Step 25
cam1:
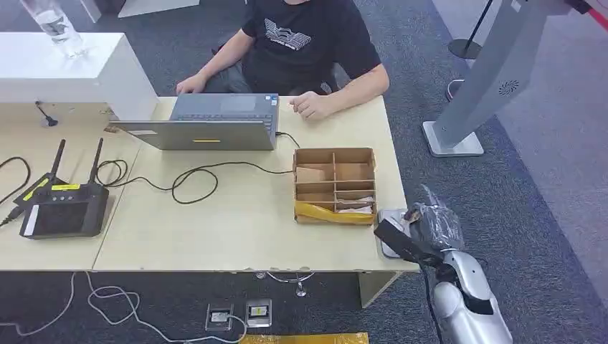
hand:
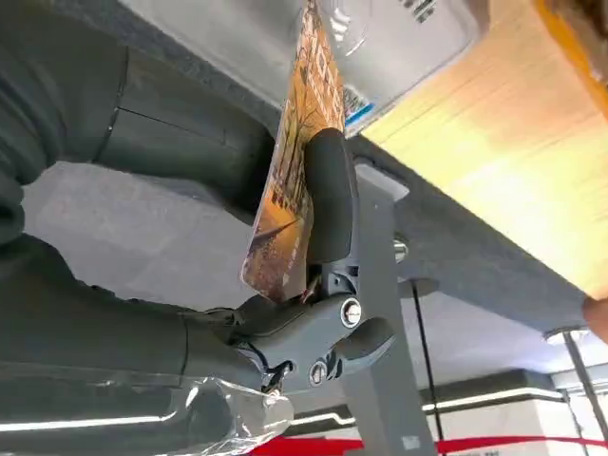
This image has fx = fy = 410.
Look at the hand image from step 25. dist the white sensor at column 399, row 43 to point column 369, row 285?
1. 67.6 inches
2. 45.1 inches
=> 2. 45.1 inches
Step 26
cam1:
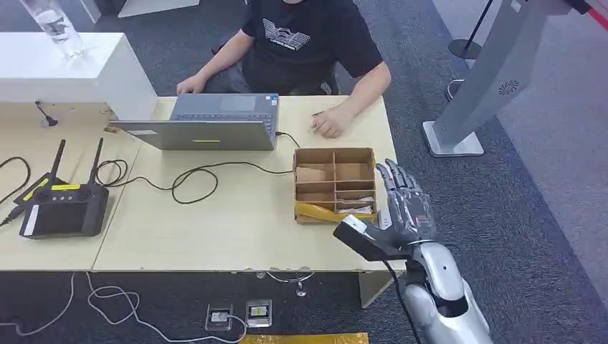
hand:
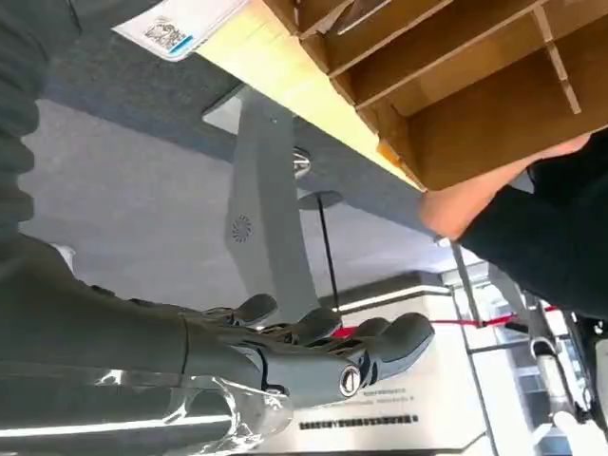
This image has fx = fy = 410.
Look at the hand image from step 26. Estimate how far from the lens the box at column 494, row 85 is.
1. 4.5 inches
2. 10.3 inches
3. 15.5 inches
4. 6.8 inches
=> 2. 10.3 inches
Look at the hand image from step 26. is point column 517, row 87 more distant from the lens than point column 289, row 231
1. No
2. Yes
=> 1. No
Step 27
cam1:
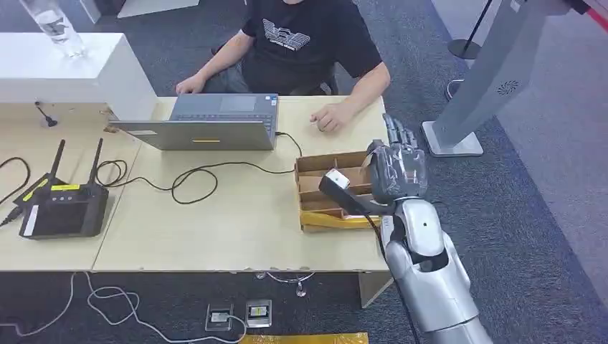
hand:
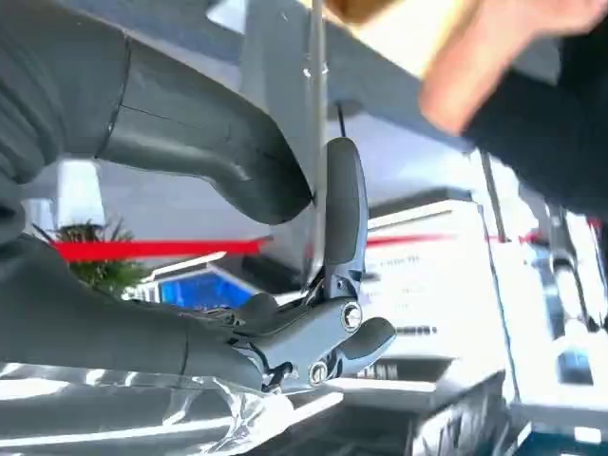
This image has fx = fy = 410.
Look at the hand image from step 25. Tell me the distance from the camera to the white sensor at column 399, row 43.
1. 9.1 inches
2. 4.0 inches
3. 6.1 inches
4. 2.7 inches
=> 3. 6.1 inches
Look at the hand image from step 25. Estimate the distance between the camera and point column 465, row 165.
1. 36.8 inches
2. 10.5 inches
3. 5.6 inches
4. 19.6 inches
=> 2. 10.5 inches
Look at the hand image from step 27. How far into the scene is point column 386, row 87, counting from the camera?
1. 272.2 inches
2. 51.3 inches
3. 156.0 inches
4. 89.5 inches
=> 4. 89.5 inches
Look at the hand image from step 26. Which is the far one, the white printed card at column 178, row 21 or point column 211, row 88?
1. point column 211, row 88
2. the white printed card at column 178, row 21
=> 1. point column 211, row 88
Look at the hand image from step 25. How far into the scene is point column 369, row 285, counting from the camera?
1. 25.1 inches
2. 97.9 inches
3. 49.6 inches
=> 3. 49.6 inches
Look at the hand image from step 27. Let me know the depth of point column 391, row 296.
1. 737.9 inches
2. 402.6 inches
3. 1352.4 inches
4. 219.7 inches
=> 4. 219.7 inches
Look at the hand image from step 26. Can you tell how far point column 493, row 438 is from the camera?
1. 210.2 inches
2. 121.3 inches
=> 1. 210.2 inches
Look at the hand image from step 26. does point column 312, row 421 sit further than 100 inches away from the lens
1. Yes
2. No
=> 1. Yes
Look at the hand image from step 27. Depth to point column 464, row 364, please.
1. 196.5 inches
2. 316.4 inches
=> 1. 196.5 inches
